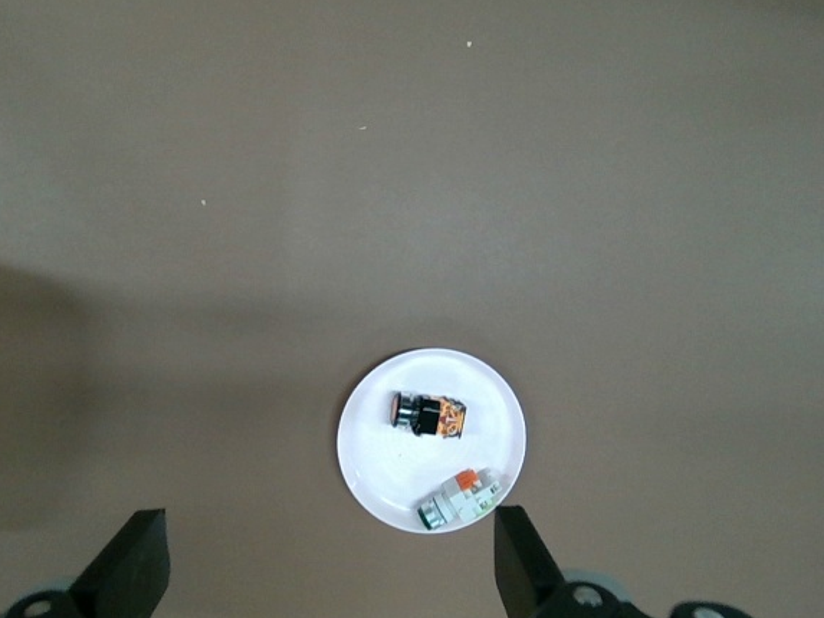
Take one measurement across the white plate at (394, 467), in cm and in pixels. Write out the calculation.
Real span ≈ 18.4 cm
Opposite edges: (337, 441), (524, 441)
Span in the image = 524 − 337 = 187 px
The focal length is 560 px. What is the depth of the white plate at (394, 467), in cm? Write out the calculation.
Distance from the camera = focal length × real span / span in the image = 560 × 18.4 / 187 = 55.1 cm
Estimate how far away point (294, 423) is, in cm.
55.0
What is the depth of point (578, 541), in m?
0.572
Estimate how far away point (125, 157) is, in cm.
52.2
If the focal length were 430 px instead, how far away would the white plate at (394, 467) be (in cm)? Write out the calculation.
Distance from the camera = focal length × real span / span in the image = 430 × 18.4 / 187 = 42.3 cm
